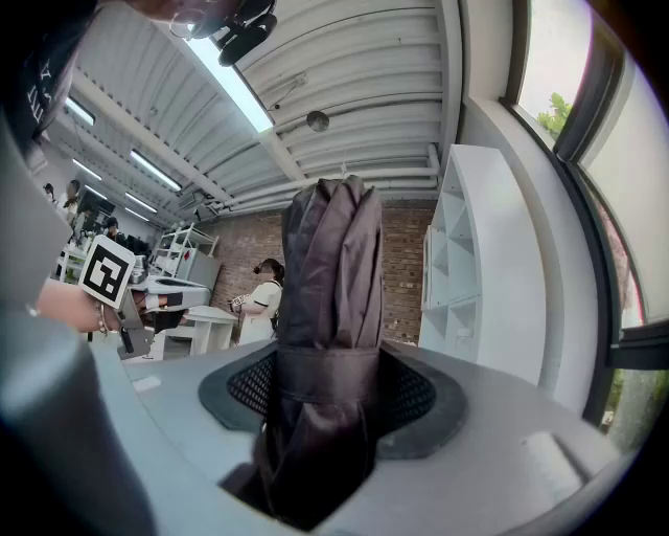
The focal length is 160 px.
point (250, 250)/point (415, 188) closer to camera: Point (415, 188).
sensor-to-point (304, 243) distance: 0.09 metres.
point (369, 166) depth estimate: 1.73 metres.
